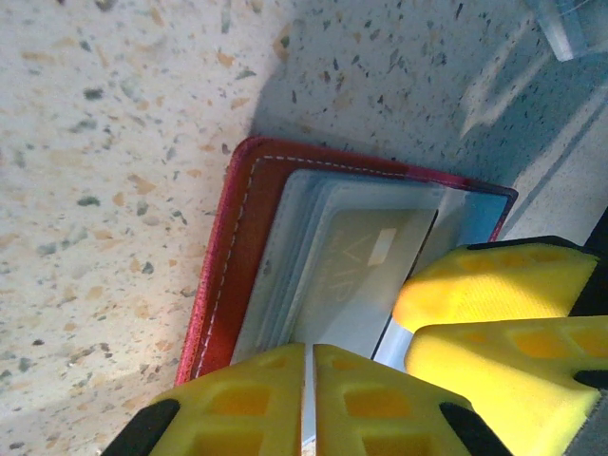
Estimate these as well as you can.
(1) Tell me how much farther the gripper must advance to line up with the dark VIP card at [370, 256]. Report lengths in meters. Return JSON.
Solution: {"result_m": 0.018}
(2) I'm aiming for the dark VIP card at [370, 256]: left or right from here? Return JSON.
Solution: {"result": "right"}
